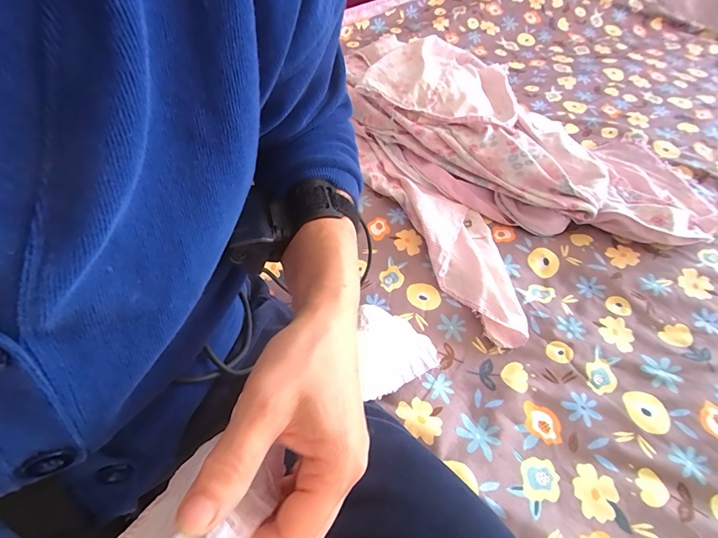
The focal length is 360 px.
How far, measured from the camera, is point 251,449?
16.5 centimetres

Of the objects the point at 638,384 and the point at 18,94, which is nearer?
the point at 18,94

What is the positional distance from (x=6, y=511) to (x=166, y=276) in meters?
0.172

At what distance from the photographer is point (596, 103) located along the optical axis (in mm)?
853

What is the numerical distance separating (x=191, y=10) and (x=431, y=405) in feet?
1.335

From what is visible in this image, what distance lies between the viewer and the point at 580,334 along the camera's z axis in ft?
1.565

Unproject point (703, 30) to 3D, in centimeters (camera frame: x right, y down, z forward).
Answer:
(102.6, -71.2, 103.6)

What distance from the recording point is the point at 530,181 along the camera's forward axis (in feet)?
1.876

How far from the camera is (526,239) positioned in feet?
1.937

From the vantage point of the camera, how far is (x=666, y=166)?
26.65 inches

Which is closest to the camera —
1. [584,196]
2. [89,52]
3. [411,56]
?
[89,52]

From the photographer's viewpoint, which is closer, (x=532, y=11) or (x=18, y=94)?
(x=18, y=94)

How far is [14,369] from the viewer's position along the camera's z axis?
160 millimetres

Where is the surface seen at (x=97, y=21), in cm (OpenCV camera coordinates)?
(-8.7, -8.3, 12.2)

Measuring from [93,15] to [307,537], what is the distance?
0.218 meters

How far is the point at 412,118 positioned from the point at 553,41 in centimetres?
74.8

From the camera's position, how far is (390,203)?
641mm

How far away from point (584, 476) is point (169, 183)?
47.0 cm

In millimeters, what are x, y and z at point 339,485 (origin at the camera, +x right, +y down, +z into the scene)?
(-9, 100, 169)

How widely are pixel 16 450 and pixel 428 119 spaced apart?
673 mm

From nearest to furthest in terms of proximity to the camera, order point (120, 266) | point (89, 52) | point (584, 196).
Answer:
1. point (89, 52)
2. point (120, 266)
3. point (584, 196)

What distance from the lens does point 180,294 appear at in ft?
0.670

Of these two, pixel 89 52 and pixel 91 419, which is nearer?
pixel 89 52
